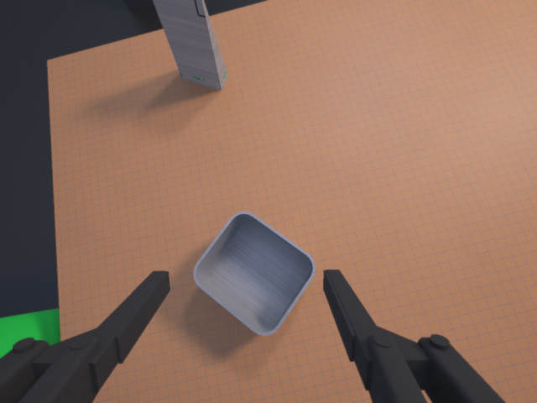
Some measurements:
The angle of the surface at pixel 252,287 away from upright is 90 deg.
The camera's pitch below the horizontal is 76 deg.
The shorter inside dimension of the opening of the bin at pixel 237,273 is 6.7 cm.
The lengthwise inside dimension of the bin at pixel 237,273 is 7.7 cm.
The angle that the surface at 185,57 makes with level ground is 79 deg.
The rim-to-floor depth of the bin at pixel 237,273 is 3.9 cm.
